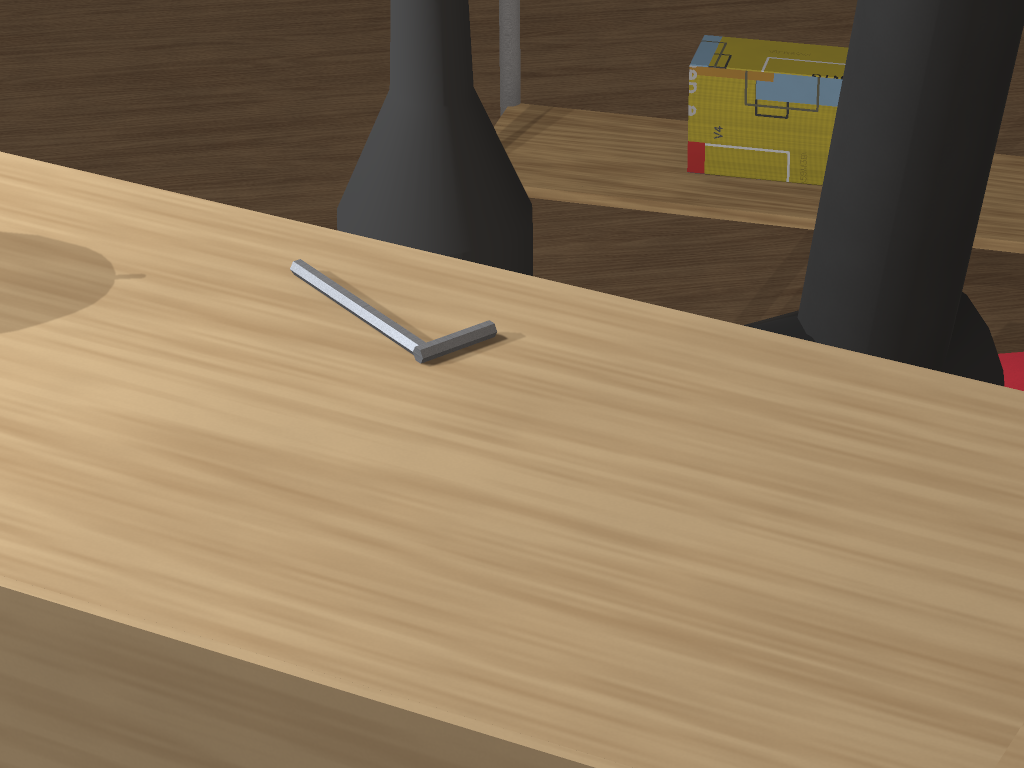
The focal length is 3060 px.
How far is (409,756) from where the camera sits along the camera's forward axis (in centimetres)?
72.9

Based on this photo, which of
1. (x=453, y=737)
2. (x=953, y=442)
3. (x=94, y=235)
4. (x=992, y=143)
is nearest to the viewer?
(x=453, y=737)

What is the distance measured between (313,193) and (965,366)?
7.719 ft

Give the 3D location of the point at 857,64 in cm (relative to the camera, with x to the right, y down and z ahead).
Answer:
(12.7, -11.7, 112.2)

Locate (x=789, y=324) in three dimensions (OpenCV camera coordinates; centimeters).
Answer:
(11.0, -2.4, 121.0)

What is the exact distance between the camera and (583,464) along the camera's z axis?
0.82 metres

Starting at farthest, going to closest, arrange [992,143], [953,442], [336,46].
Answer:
[336,46]
[992,143]
[953,442]

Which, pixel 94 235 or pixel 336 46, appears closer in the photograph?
pixel 94 235

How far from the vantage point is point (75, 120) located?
370.2cm

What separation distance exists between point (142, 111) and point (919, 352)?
8.616 ft

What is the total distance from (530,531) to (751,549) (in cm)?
5.7

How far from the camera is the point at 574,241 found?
340.8cm

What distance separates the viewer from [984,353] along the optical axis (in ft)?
4.00

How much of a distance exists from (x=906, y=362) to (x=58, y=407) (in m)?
0.44

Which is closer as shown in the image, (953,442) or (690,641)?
(690,641)

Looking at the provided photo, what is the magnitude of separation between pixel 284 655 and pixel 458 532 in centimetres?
6.9

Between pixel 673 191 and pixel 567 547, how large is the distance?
1621 millimetres

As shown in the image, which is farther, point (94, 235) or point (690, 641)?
point (94, 235)

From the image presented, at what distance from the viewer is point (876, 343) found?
1182 mm

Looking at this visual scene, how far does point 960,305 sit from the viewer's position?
1225 millimetres

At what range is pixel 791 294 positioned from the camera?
3.29 m

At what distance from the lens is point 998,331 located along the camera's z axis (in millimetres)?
3216

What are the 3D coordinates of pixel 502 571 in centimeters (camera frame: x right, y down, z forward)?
(-0.2, 4.7, 77.4)
